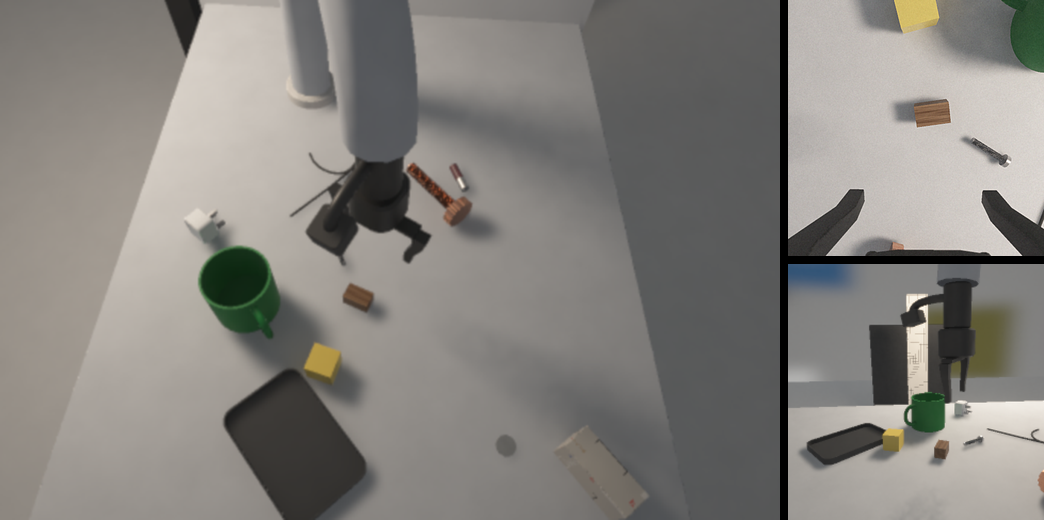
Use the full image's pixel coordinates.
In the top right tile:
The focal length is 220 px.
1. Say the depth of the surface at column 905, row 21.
7.9 in
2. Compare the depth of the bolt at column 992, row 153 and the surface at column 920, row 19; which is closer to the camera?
the surface at column 920, row 19
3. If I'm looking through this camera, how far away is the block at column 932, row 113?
9.3 in
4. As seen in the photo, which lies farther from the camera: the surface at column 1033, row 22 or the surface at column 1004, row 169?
the surface at column 1004, row 169
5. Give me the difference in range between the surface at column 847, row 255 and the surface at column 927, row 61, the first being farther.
2.9 in
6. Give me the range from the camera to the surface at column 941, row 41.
9.4 in
